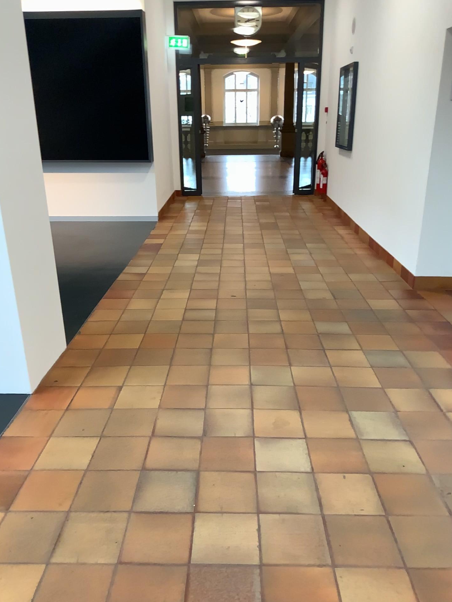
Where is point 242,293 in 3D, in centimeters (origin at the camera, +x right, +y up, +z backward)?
(14, 6, -440)

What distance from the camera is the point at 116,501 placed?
6.77 feet

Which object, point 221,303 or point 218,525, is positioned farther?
point 221,303

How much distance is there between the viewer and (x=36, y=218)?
9.16 ft

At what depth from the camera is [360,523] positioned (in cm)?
195

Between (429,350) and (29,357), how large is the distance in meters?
2.53

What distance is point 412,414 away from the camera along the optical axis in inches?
104

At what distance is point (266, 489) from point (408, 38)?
4.36 metres

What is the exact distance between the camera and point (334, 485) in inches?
84.7

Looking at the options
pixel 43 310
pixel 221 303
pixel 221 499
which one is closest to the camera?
pixel 221 499

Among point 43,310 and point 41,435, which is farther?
point 43,310

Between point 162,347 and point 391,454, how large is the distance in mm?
1657

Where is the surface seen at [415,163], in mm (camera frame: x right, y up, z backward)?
(1667, 1212, -4417)

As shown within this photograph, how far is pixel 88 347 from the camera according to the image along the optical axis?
3.42 m

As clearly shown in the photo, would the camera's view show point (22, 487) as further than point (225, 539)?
Yes

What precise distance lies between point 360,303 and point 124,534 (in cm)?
287

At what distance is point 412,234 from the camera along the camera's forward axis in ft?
14.7

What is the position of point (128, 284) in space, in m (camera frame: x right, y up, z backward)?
(-0.91, 0.16, -4.68)

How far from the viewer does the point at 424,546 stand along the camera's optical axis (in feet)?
6.07

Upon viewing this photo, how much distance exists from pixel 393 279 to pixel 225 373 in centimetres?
238

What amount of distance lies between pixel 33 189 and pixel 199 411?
1.51 meters

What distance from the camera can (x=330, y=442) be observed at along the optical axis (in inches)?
95.6

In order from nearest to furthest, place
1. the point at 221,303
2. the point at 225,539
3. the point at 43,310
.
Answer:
the point at 225,539 < the point at 43,310 < the point at 221,303
